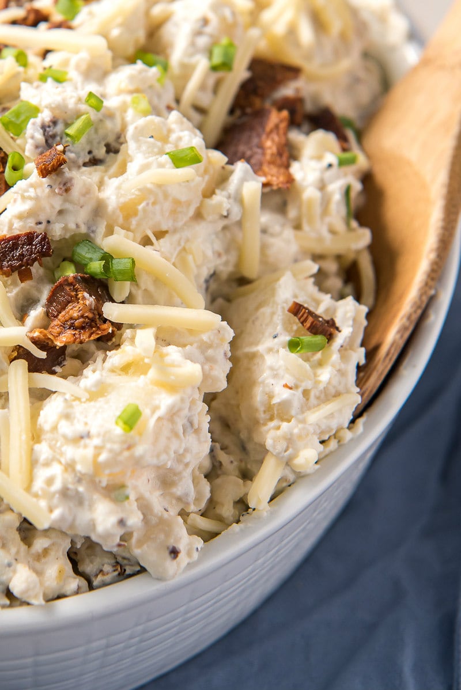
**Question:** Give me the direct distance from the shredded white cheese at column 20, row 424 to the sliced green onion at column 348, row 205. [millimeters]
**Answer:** roughly 94 millimeters

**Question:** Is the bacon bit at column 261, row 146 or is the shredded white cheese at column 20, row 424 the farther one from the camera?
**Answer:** the bacon bit

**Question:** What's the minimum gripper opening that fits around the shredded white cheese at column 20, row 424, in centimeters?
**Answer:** roughly 0.3 centimeters

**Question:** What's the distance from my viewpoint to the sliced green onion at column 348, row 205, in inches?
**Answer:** roughly 9.6 inches

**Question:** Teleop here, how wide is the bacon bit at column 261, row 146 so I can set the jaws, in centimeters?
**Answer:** roughly 1.4 centimeters

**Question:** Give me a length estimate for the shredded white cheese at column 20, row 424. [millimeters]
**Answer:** roughly 22 millimeters

